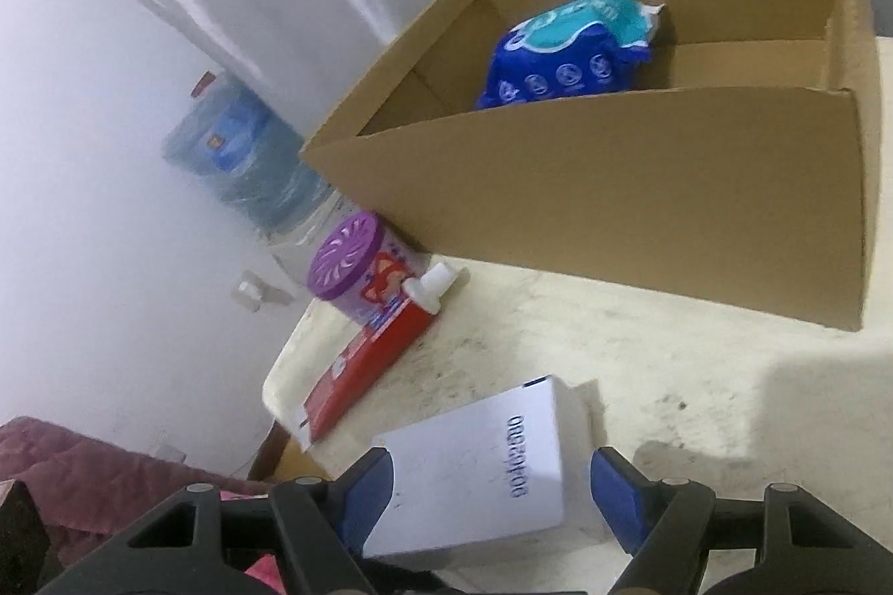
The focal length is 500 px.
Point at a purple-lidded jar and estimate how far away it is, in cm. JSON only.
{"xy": [361, 264], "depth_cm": 28.9}
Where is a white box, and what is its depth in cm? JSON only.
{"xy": [490, 481], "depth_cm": 15.4}
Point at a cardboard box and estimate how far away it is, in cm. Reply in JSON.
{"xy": [728, 180], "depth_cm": 12.9}
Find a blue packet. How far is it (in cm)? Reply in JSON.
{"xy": [583, 48], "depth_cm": 26.6}
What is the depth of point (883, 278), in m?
0.152
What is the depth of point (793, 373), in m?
0.162
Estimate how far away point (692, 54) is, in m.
0.285
